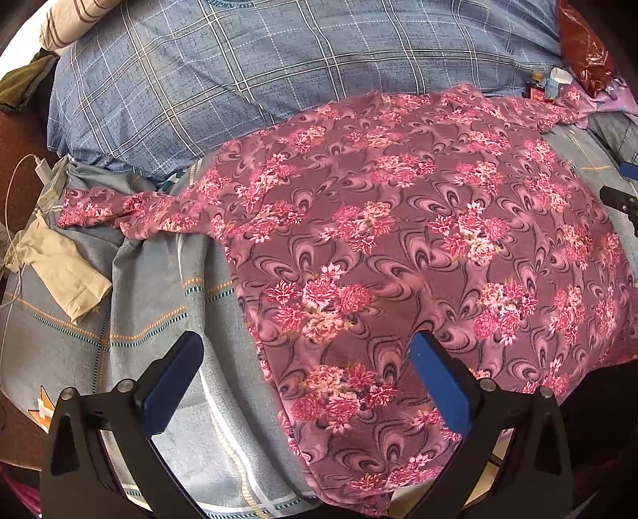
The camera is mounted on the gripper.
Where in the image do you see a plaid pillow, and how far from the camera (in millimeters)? (x=239, y=72), 305 mm
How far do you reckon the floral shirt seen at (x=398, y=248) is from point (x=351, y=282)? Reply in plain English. That's roughly 50 mm.
